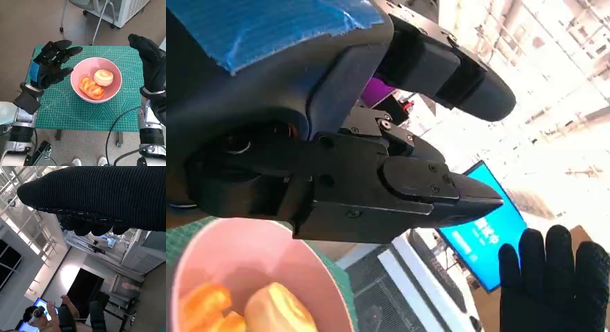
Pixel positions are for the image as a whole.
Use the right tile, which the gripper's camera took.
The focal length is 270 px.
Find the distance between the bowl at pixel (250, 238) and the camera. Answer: 27.7cm
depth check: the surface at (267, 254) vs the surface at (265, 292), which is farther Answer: the surface at (267, 254)
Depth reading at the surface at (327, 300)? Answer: 31.8cm
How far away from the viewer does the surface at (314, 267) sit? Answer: 32.7cm
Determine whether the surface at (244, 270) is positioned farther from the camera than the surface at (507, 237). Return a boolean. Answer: false
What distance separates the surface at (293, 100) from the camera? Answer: 6.4cm
